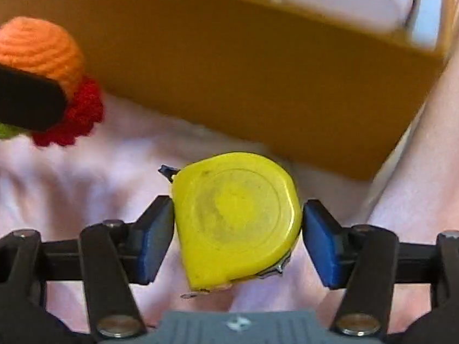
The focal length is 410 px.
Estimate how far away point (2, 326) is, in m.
0.050
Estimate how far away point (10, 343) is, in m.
0.047
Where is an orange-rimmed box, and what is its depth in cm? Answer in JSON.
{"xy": [329, 94], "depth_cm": 17.4}
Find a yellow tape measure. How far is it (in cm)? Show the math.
Location: (236, 202)
Edge pixels: (177, 232), (298, 202)
Size in pixels = sqrt((298 - 177)^2 + (232 - 202)^2) = 125 px
Physical size ≈ 4.0 cm
Distance from the camera = focal length * physical size / size in pixels = 410 * 4.0 / 125 = 13.1 cm
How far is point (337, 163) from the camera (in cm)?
21.8
